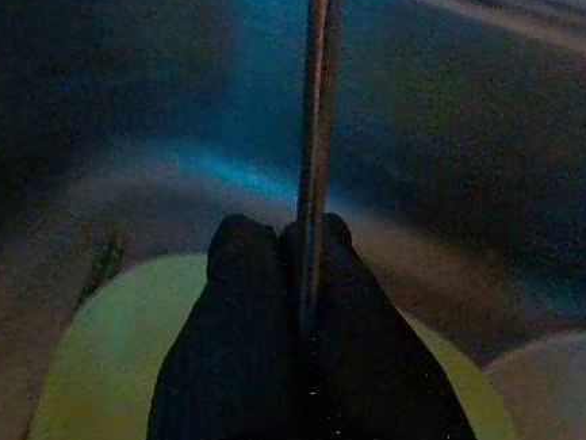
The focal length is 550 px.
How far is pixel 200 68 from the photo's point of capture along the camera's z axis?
1.016 feet

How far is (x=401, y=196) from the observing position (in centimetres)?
33.1

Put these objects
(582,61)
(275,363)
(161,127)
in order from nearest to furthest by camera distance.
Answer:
1. (275,363)
2. (582,61)
3. (161,127)

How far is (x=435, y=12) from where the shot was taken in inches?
10.74

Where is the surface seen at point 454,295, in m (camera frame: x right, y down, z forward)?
(0.094, 0.044, 0.333)

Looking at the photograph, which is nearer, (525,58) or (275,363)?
(275,363)

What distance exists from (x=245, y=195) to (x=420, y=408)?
28.5 centimetres

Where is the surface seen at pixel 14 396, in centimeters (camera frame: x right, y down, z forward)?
(-13.4, 8.5, 25.2)

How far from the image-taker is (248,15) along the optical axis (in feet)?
0.951

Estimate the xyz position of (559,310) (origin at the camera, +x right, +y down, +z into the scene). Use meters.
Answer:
(0.150, 0.051, 0.325)

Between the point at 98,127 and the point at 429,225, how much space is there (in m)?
0.207

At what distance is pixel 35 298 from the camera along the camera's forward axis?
28.3 cm

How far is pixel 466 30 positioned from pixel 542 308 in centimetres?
16.5

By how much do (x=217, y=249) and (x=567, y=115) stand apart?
10.11 inches

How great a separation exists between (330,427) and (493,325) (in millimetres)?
288

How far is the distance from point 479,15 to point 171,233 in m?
0.206

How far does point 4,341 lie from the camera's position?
0.866 feet

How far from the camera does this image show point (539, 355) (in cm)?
28.2

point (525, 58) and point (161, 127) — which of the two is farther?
point (161, 127)

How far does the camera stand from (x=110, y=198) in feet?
1.067

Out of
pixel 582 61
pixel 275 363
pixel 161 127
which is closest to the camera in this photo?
pixel 275 363

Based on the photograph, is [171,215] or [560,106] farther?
[171,215]

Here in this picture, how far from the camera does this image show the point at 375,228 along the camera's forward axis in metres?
0.342
